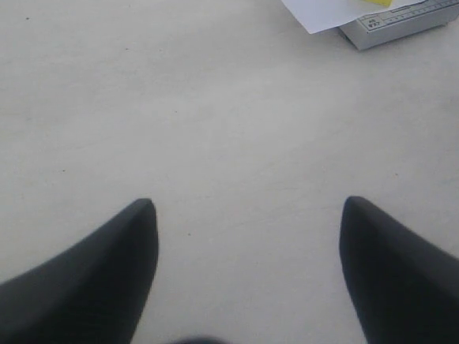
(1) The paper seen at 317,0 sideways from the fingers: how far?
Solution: right by 9.8 cm
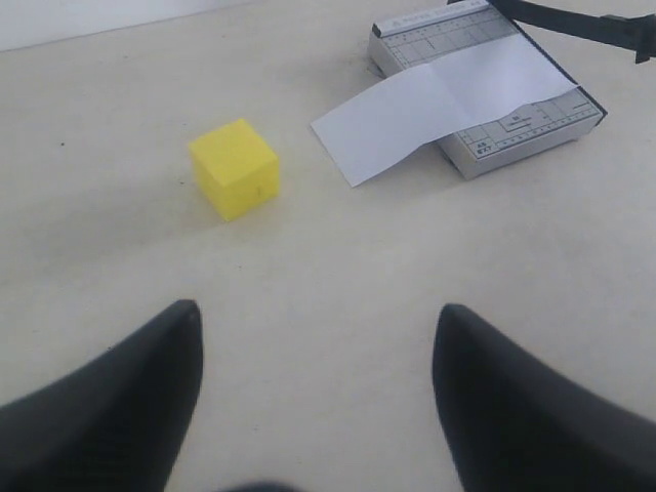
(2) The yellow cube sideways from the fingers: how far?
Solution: left by 7.2 cm
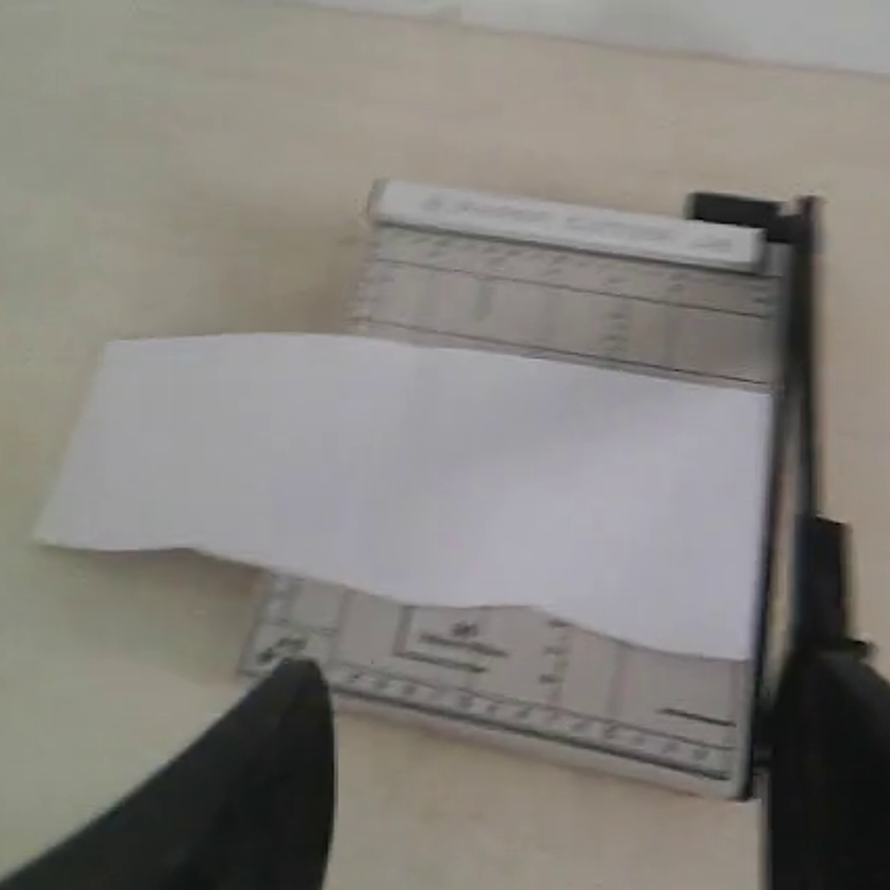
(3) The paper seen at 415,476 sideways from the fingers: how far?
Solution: left by 5.3 cm
